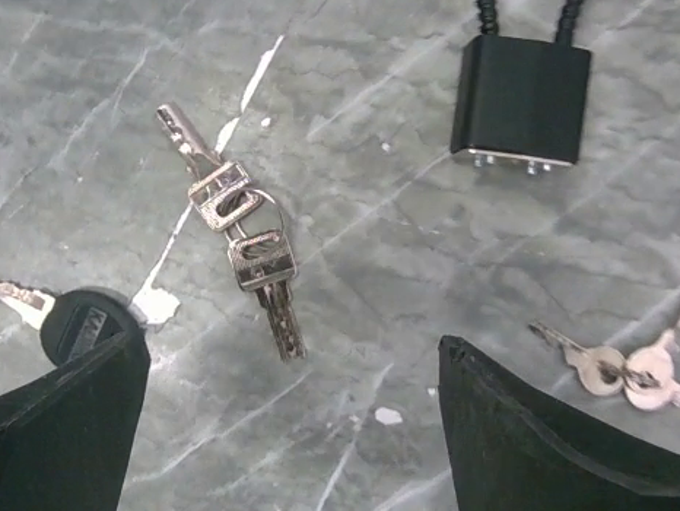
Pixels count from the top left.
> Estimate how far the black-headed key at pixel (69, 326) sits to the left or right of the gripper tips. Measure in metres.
Left by 0.068 metres
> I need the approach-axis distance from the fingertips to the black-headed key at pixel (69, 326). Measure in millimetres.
28 millimetres
